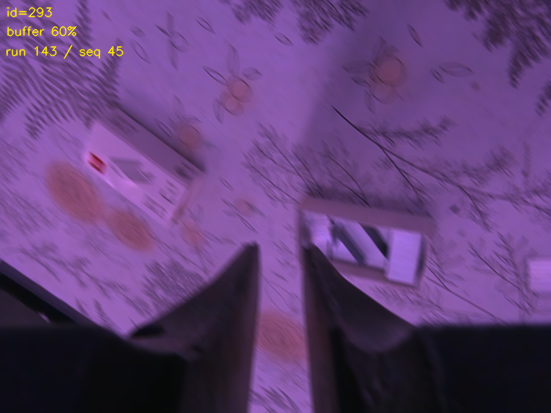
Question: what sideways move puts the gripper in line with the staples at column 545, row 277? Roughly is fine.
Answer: right 11 cm

